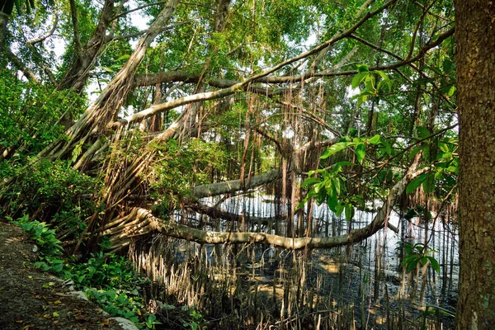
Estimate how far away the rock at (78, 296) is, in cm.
216.6
